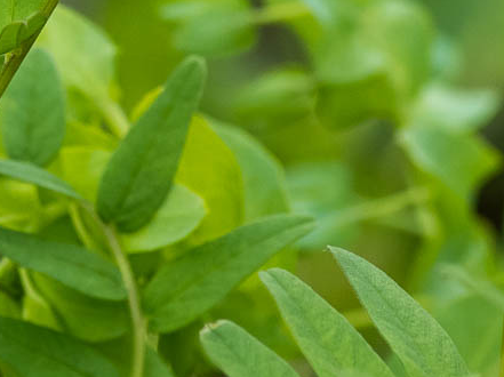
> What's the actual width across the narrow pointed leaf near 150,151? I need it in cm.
0.7 centimetres
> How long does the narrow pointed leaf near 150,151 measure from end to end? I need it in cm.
2.3 centimetres
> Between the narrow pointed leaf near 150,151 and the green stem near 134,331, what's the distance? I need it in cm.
2.3 centimetres
